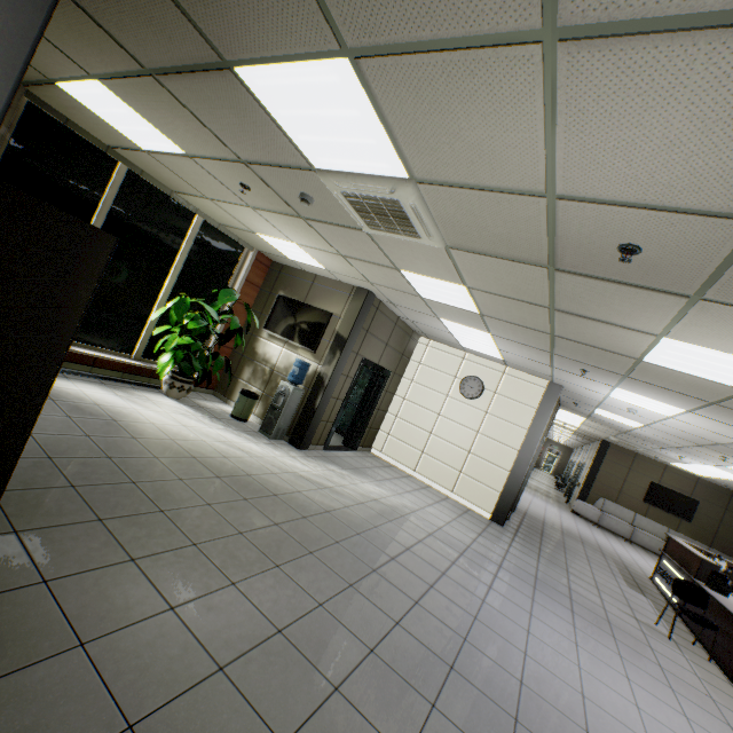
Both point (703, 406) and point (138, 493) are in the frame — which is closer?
point (138, 493)

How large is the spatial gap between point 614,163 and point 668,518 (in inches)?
672

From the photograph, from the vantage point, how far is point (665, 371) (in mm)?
4391

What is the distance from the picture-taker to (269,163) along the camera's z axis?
11.5ft

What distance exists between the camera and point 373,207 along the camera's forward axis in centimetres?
336

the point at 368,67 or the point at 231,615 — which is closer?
the point at 368,67

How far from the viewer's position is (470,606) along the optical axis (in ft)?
12.8

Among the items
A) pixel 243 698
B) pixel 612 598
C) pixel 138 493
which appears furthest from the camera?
pixel 612 598

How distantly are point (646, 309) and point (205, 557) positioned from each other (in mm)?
4169

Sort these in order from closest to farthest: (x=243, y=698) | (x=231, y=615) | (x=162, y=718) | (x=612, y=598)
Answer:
1. (x=162, y=718)
2. (x=243, y=698)
3. (x=231, y=615)
4. (x=612, y=598)

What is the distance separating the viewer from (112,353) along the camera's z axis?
6367mm

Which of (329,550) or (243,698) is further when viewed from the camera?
(329,550)

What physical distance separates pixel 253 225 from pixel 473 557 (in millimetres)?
6153

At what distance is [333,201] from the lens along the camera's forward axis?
3729 millimetres

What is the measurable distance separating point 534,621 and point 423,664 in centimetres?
220

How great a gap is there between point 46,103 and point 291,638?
654 centimetres

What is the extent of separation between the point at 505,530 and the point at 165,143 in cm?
861

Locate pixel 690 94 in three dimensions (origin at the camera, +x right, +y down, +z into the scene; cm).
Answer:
(123, -104, 140)

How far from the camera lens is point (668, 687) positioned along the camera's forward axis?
4.03 m

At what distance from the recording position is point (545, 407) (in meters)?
7.96

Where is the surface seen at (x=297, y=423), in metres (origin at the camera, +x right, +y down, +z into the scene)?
(-1.32, 1.08, 6.99)

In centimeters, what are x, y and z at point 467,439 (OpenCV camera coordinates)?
(237, 170, 856)

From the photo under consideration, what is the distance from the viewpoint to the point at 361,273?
601 cm
